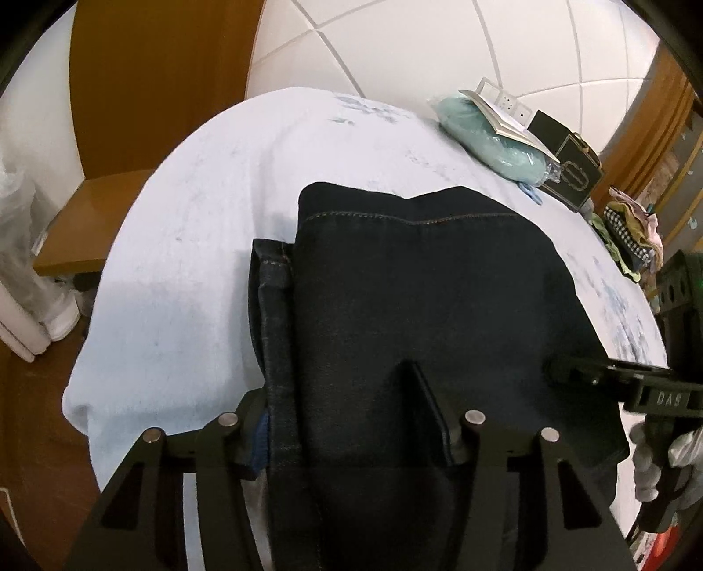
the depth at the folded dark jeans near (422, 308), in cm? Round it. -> around 14 centimetres
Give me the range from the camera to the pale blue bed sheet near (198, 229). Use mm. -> around 133 millimetres
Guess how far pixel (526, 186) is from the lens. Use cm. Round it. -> around 39 centimetres
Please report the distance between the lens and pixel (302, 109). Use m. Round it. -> around 0.28 metres
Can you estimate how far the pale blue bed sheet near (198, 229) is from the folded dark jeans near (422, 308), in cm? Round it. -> around 13 centimetres
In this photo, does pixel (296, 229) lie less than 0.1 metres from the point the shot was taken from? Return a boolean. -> false
